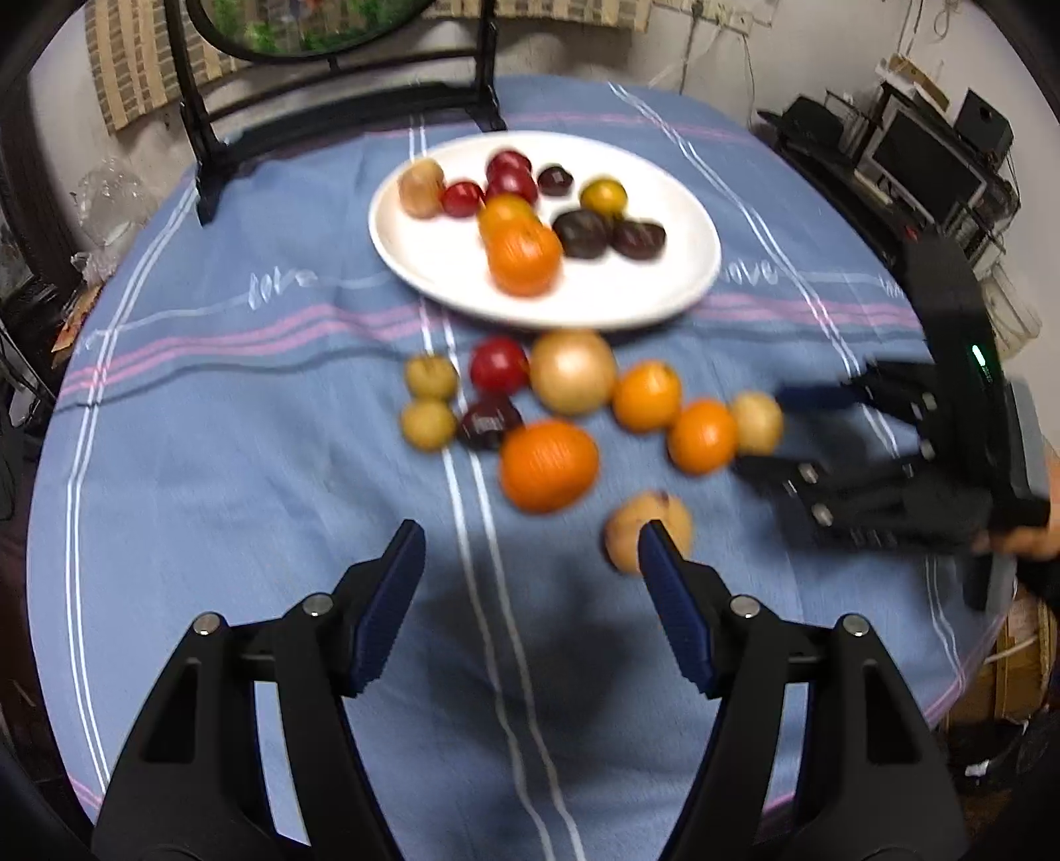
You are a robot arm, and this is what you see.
With the gripper opened to 11 cm, will the large orange at column 548, row 465 fit between the fingers? Return JSON.

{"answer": true}

closer to camera: the large orange at column 548, row 465 or the white plate at column 431, row 264? Return JSON.

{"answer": "large orange"}

